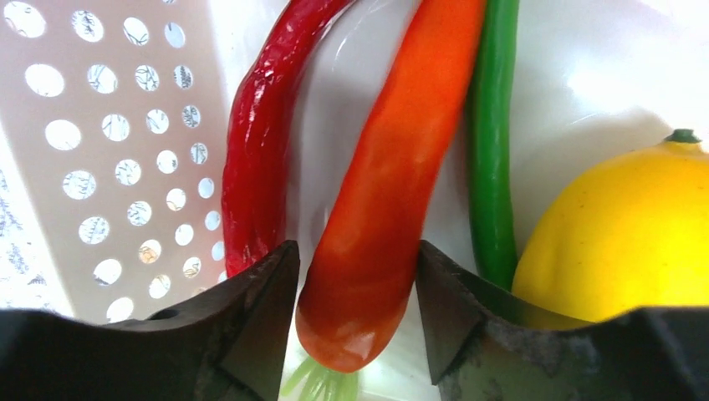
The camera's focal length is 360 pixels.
How far is the spot at x=646, y=236 from me, looking through this camera in centimetres? Answer in JSON.
=> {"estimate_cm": 8.2}
Say the depth of the spot at x=419, y=109. In centimetres, please. Answer in JSON.
=> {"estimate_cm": 11.0}
Give me the depth of the spot at x=577, y=53. In centimetres, please. Answer in JSON.
=> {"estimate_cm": 10.9}
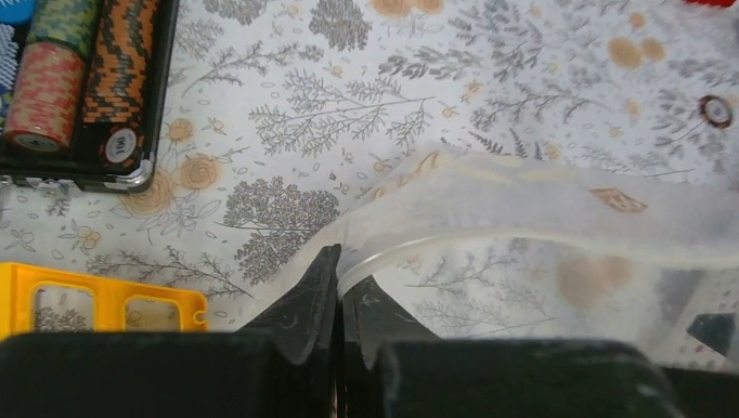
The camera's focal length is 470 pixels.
How far is the spot at x=267, y=80 from me, looking through this camera in centimetres? Answer in JSON.
=> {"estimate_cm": 39.5}
Say the depth of the spot at x=388, y=29. In centimetres, please. Answer in JSON.
=> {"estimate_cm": 44.2}
Give me the depth of the spot at x=479, y=268. In centimetres, please. Answer in JSON.
=> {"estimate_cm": 39.5}
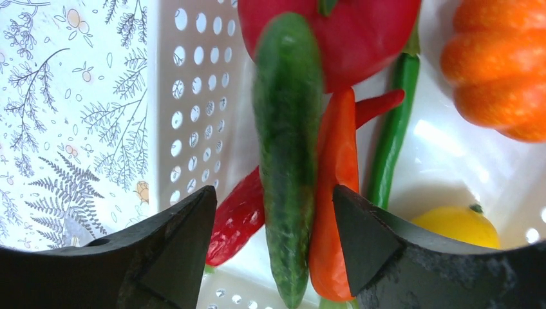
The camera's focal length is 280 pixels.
How far is the spot at x=64, y=76 from me, looking through this camera in centimetres? Answer in JSON.
=> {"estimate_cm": 23.0}
Say the depth of the spot at x=92, y=244. In centimetres, please. Answer in JSON.
=> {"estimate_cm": 7.4}
Give me the depth of the spot at x=104, y=84. In centimetres, please. Answer in JSON.
=> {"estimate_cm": 22.3}
